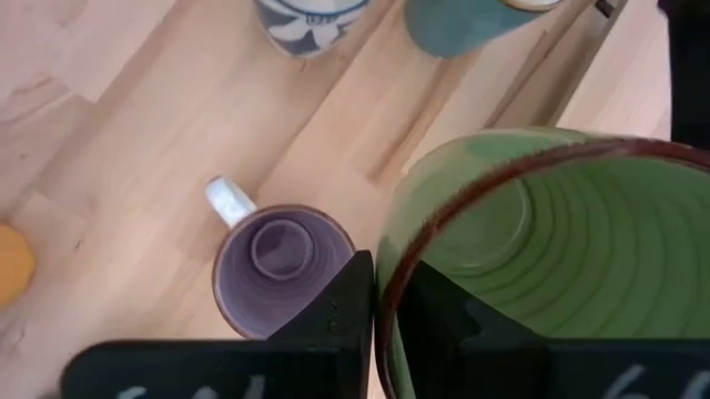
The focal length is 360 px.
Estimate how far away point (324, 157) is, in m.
0.316
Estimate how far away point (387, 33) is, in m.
0.323
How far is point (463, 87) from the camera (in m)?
0.343
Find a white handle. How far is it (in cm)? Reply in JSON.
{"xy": [230, 201], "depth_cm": 21.8}
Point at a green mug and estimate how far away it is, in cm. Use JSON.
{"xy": [553, 215], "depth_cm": 13.7}
